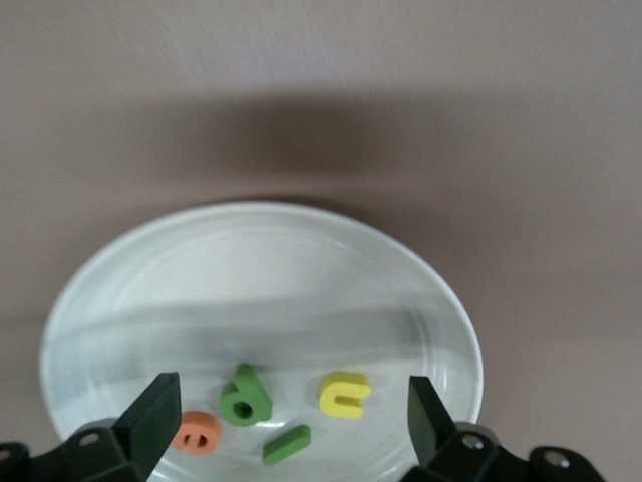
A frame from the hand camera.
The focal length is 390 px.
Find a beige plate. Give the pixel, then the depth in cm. (x=251, y=260), 17.2 cm
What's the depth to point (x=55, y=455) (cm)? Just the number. 10.1
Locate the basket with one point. no basket in this image
